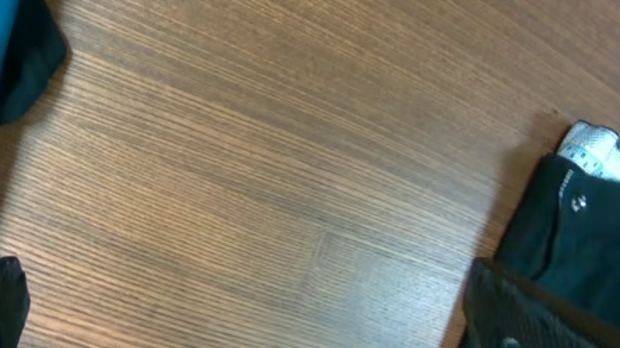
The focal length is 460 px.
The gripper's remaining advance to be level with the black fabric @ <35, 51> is 0.128 m.
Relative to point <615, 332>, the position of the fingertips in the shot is higher.
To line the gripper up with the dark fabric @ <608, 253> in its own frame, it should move 0.265 m to the right and 0.162 m down.
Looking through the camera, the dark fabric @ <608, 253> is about 0.332 m away.
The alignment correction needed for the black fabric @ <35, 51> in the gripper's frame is 0.097 m to the left and 0.010 m up.
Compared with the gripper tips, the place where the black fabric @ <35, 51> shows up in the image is higher.
